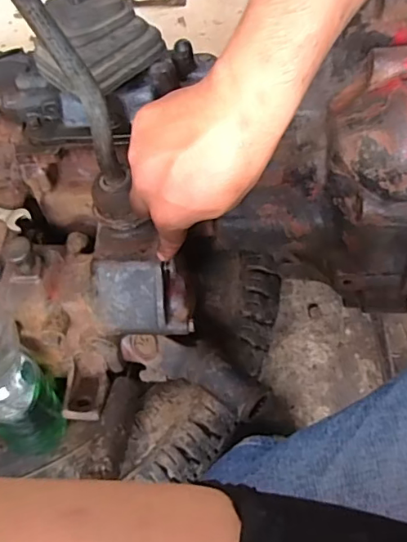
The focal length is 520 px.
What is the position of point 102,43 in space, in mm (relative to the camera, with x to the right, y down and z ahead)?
(-91, -205, 461)

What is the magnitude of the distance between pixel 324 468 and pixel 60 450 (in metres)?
0.36

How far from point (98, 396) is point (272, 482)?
0.32 meters

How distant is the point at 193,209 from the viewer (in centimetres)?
35.0

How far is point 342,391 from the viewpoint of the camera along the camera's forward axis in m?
0.73

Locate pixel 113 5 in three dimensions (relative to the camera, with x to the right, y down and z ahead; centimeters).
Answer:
(-8.1, -23.8, 45.7)

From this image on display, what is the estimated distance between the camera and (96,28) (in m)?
0.45

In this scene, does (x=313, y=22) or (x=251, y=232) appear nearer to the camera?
(x=313, y=22)

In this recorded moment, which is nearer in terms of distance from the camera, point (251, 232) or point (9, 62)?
point (251, 232)

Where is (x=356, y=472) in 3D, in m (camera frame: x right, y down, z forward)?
(0.069, 0.091, 0.240)

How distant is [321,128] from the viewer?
44.8 cm

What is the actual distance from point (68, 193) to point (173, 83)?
6.17 inches

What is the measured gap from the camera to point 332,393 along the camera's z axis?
72.4 centimetres

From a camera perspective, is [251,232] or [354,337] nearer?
[251,232]

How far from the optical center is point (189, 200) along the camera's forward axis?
0.35m

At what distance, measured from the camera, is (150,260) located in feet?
1.51

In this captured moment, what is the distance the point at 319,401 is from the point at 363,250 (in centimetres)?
31.9

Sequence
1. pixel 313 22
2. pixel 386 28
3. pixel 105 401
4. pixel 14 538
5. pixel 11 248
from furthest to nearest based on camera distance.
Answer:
pixel 105 401
pixel 11 248
pixel 386 28
pixel 313 22
pixel 14 538

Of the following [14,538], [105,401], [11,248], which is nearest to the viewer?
[14,538]

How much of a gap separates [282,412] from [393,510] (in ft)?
1.64

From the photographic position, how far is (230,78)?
0.32 m

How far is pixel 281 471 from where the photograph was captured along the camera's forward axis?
251 millimetres

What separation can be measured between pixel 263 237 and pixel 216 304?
0.15 meters
